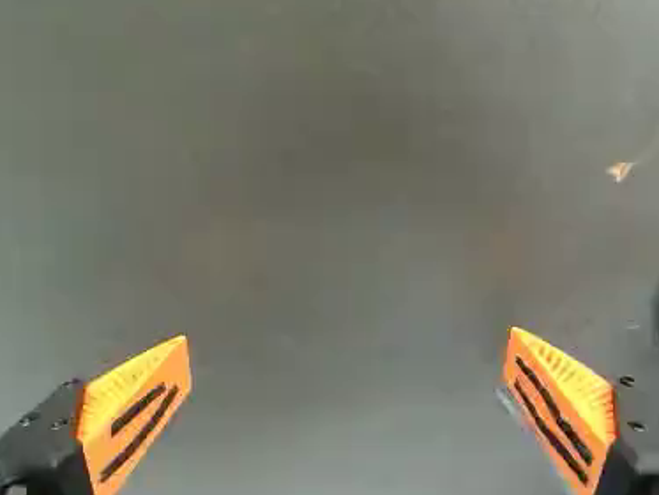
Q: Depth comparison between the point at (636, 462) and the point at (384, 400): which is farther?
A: point at (384, 400)
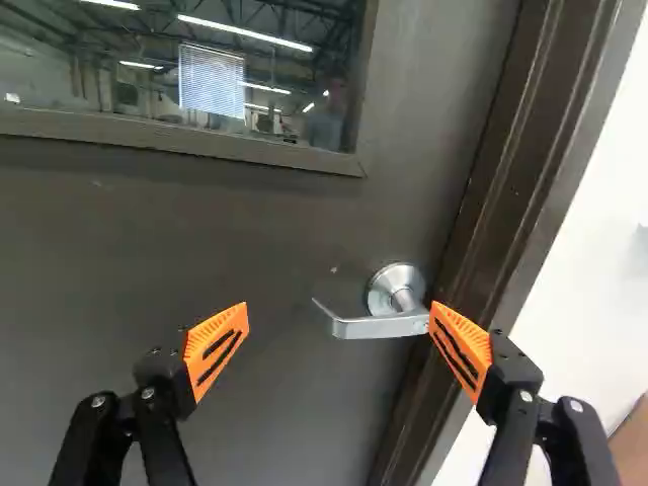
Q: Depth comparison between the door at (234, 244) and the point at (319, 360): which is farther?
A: point at (319, 360)
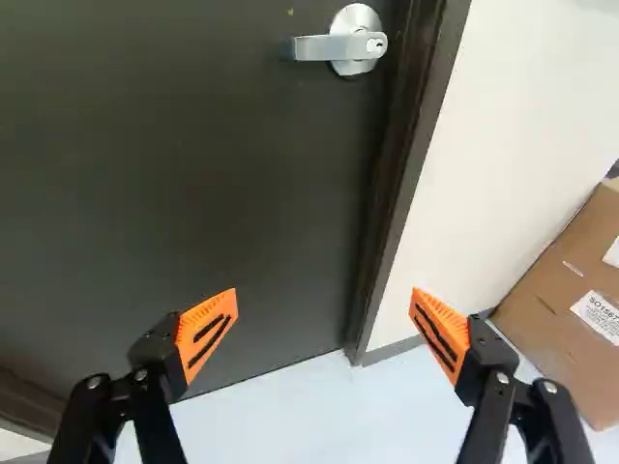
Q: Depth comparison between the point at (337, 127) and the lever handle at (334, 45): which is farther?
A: point at (337, 127)
